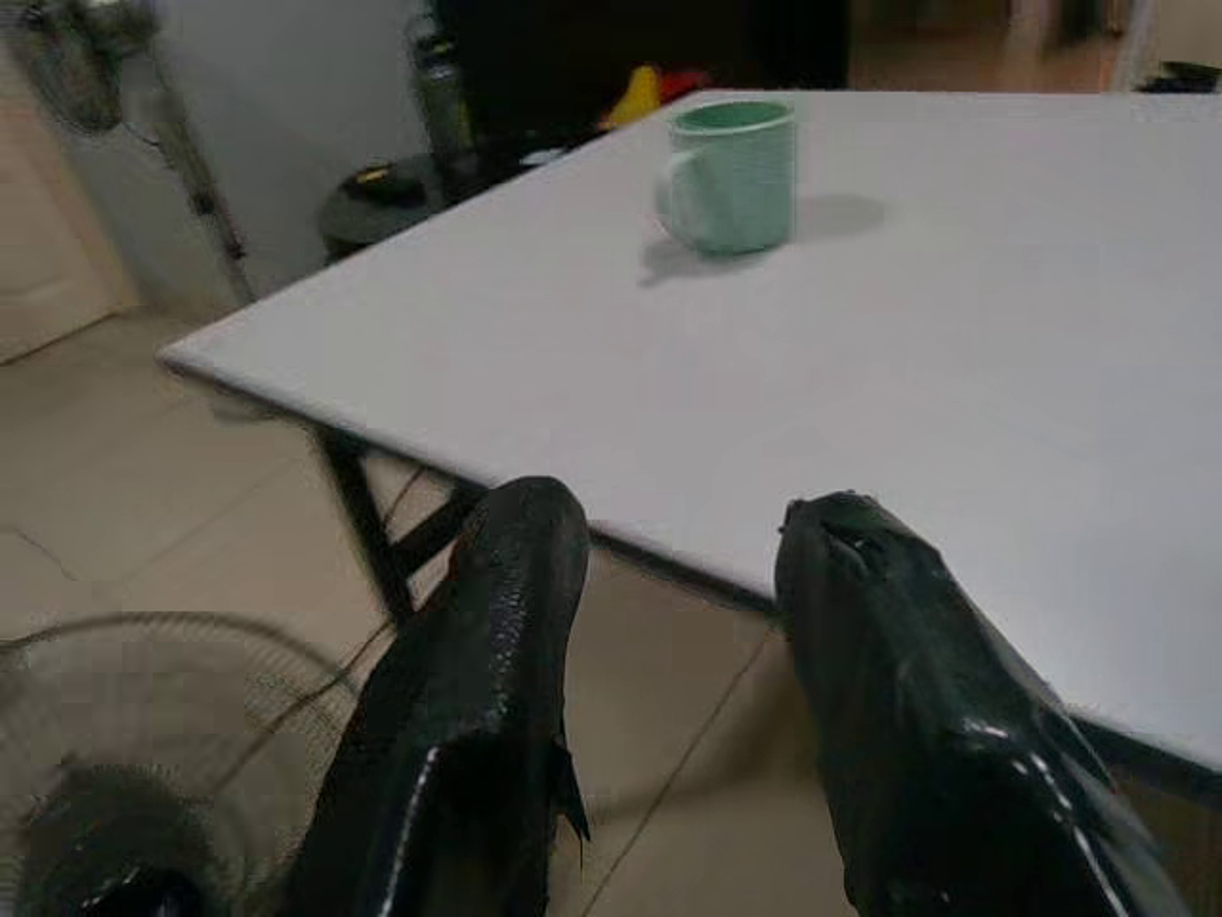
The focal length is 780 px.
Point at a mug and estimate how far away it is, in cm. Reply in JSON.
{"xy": [730, 176], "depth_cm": 46.8}
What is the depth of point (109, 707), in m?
0.604
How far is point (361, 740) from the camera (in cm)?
6.1
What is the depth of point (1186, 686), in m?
0.213
